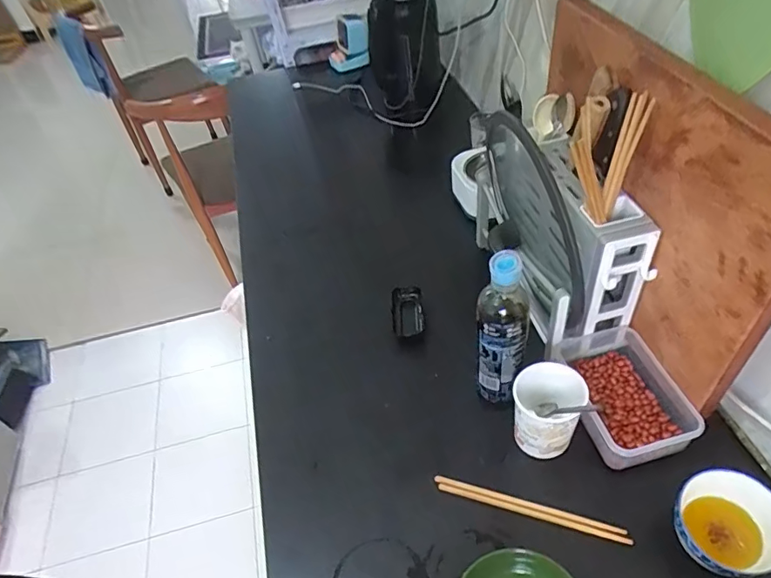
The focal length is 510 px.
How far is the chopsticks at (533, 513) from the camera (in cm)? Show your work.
Edges: (433, 481), (632, 539)
True span: about 25.4 cm
Span in the image = sqrt((632 - 433)^2 + (539 - 481)^2) = 207 px
Distance = focal length * true span / span in the image = 510 * 25.4 / 207 = 62.6 cm
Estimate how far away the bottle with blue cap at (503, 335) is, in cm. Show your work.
Edges: (502, 249), (502, 403)
True span: about 19.0 cm
Span in the image = 403 - 249 = 154 px
Distance = focal length * true span / span in the image = 510 * 19.0 / 154 = 62.9 cm
